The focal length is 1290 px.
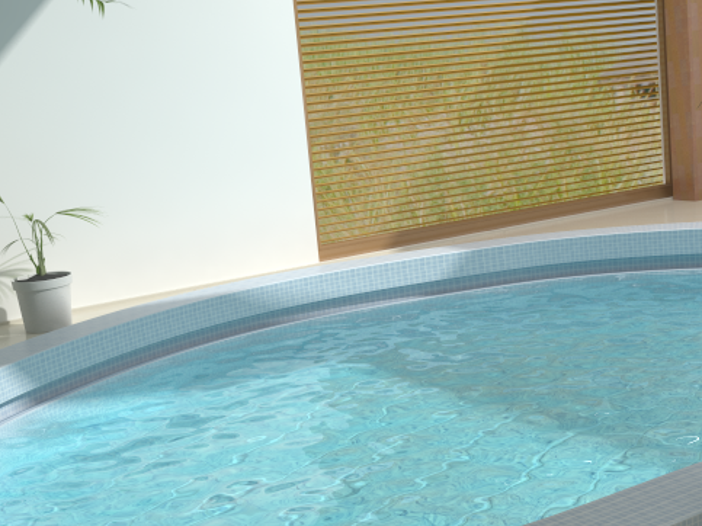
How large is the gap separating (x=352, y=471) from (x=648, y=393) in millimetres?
1841

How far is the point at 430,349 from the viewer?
846 centimetres

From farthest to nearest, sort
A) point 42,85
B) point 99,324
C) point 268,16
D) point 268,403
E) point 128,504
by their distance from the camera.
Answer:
1. point 268,16
2. point 42,85
3. point 99,324
4. point 268,403
5. point 128,504

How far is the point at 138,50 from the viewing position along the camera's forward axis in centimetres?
972

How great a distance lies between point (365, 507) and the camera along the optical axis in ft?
18.5

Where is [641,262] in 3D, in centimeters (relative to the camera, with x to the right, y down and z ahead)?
(238, 0, 1050)

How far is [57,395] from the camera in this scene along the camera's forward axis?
819 centimetres

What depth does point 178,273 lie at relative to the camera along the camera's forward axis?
32.9 feet

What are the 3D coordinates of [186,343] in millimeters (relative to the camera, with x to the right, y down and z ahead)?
(-1172, 578, 9228)

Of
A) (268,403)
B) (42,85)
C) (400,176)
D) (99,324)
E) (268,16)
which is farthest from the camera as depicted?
(400,176)

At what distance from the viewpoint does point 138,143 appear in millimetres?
9783

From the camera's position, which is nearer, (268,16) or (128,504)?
(128,504)

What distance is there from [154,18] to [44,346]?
293cm

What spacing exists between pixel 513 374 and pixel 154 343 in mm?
2707

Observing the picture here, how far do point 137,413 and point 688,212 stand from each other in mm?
6110

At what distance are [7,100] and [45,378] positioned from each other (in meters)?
2.33

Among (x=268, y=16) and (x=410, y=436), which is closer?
(x=410, y=436)

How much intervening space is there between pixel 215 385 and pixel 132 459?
1.43m

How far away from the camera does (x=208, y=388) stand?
8.00 metres

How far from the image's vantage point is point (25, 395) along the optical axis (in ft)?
26.1

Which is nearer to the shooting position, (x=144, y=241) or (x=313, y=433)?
(x=313, y=433)

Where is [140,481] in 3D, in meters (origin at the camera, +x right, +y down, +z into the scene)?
(-1.03, 1.07, 6.30)

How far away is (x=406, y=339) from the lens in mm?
8835
